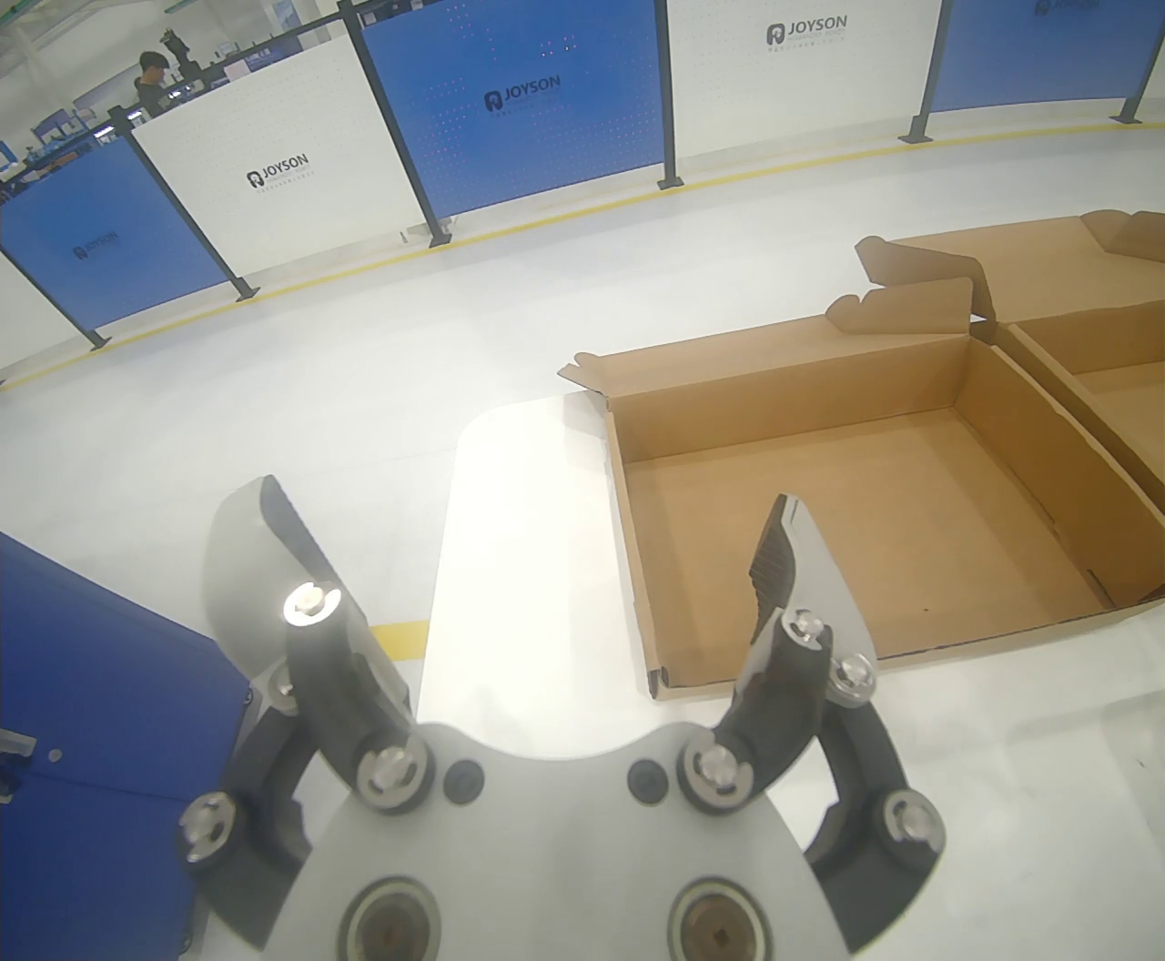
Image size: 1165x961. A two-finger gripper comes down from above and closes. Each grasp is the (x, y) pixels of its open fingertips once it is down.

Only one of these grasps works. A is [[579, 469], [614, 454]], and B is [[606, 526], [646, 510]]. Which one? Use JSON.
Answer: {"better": "B", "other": "finger_hits_object"}

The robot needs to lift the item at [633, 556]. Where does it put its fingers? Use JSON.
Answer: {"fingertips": [[609, 548], [651, 533]]}

